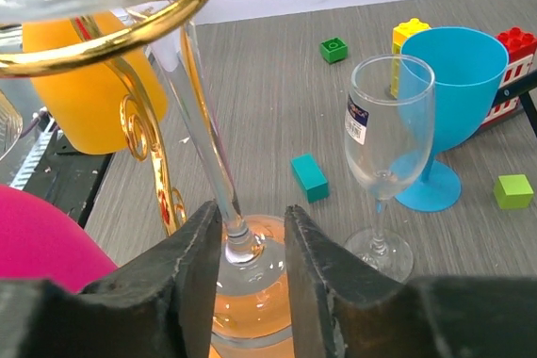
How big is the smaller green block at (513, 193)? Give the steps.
Real size ≈ 3.3 cm
Opposite edges: (513, 175), (514, 208)
Size in the image = sqrt((514 - 513)^2 + (208 - 175)^2) = 33 px
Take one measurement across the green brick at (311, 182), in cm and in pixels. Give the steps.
Real size ≈ 5.6 cm
Opposite edges: (298, 156), (321, 199)
Size in the image = sqrt((321 - 298)^2 + (199 - 156)^2) = 49 px
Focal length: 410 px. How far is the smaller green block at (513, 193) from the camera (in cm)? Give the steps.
Distance from the camera = focal length * real size / size in the image = 410 * 3.3 / 33 = 41.0 cm
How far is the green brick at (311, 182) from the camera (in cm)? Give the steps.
Distance from the camera = focal length * real size / size in the image = 410 * 5.6 / 49 = 46.9 cm
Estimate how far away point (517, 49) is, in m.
0.412
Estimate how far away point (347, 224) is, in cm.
42.8
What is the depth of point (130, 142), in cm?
22.0
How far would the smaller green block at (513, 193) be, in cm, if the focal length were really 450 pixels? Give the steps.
Distance from the camera = focal length * real size / size in the image = 450 * 3.3 / 33 = 45.0 cm
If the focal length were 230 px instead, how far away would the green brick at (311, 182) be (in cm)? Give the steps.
Distance from the camera = focal length * real size / size in the image = 230 * 5.6 / 49 = 26.3 cm
